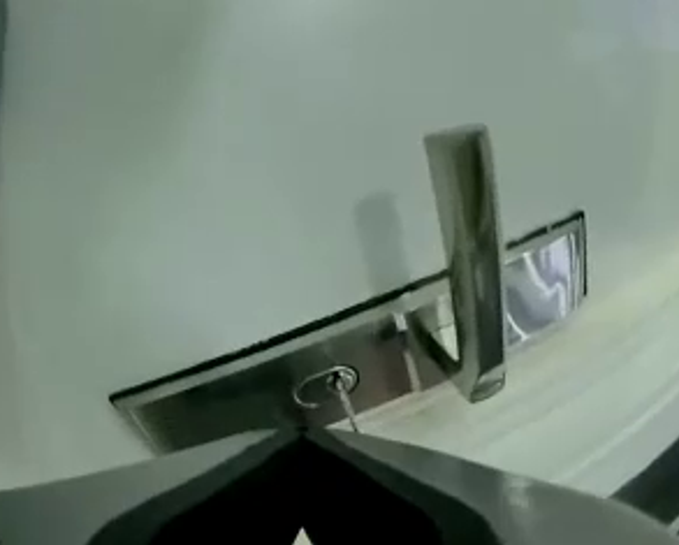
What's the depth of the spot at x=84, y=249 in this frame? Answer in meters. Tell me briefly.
About 0.154 metres from the camera.

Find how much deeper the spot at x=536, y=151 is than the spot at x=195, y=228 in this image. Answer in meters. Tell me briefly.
Roughly 0.036 metres.

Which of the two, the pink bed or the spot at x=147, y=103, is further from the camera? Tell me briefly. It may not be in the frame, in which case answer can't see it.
can't see it

